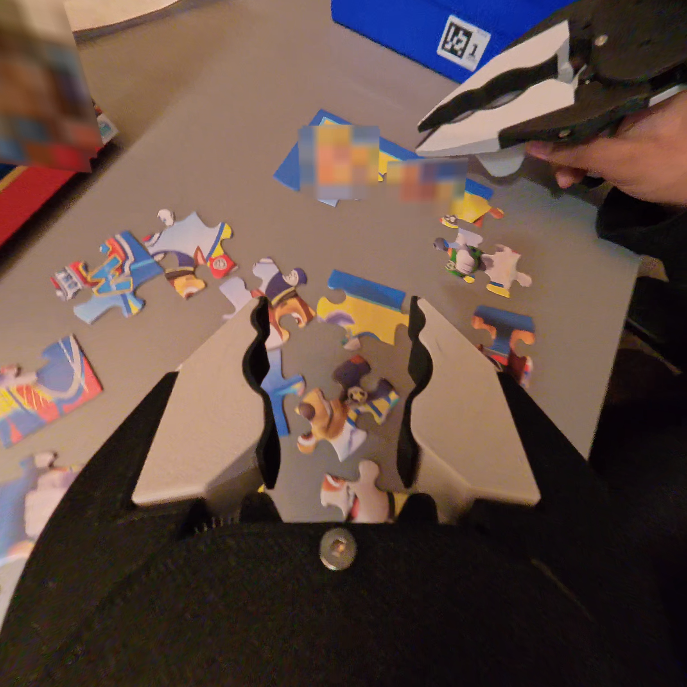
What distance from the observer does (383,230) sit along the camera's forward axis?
0.254 meters

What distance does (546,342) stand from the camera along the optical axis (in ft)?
0.805

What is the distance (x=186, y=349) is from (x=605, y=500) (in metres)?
0.217

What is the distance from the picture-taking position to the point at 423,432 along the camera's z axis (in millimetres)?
75

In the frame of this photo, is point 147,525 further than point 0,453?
No

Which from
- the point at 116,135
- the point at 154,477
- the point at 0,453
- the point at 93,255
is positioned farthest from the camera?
the point at 116,135

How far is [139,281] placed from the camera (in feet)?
0.717

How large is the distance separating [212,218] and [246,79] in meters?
0.148

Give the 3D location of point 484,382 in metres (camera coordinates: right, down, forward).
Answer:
(0.040, 0.011, 0.089)

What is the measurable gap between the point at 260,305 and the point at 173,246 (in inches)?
5.78

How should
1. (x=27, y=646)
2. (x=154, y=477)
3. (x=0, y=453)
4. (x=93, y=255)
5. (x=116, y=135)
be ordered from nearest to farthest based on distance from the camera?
(x=27, y=646) < (x=154, y=477) < (x=0, y=453) < (x=93, y=255) < (x=116, y=135)

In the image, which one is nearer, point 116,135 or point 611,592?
point 611,592

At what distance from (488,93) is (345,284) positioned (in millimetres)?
167

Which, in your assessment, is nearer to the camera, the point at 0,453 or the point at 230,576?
the point at 230,576

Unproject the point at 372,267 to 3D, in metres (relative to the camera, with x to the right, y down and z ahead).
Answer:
(0.023, -0.061, 0.244)

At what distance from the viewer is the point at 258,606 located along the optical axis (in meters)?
0.045

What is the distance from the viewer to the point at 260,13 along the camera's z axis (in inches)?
11.76

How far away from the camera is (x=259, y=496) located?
6.5cm

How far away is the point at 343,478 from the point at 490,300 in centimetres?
17.4

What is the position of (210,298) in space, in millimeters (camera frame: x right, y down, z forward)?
(-94, -32, 222)

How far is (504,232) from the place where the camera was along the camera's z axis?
0.268m

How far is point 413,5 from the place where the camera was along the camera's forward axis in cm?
26.6
